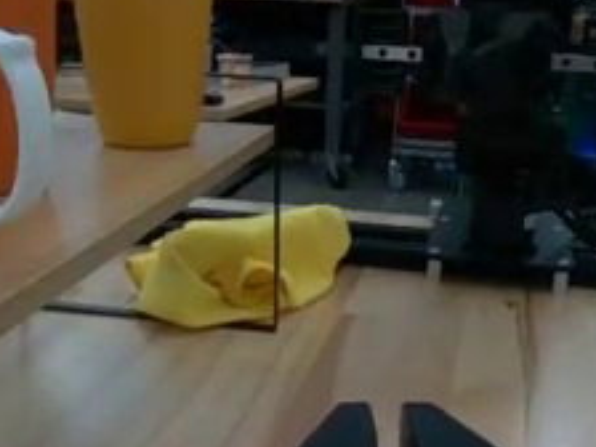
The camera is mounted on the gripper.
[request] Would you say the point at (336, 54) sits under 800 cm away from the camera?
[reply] Yes.
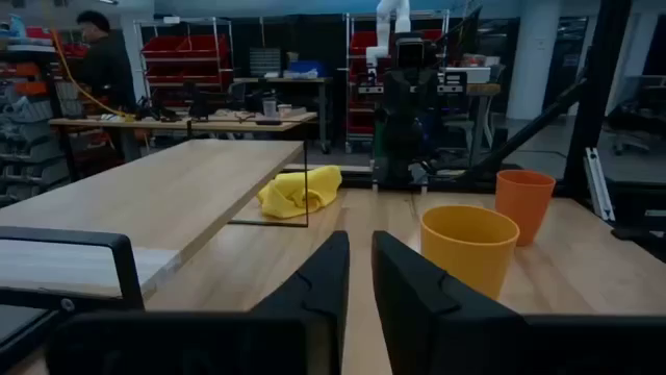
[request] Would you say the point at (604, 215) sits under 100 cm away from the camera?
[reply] Yes.
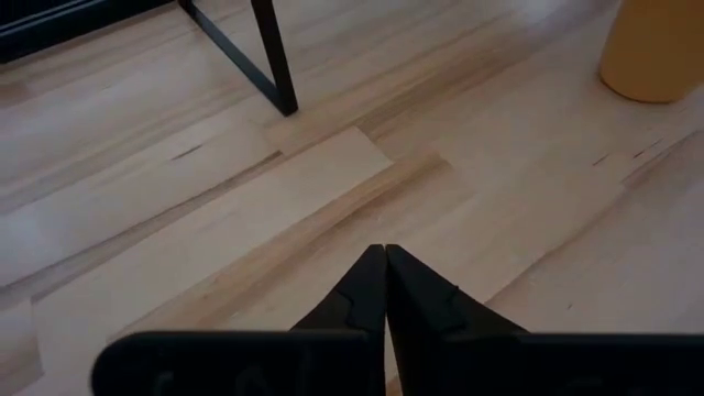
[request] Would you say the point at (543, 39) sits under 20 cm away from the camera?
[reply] No.
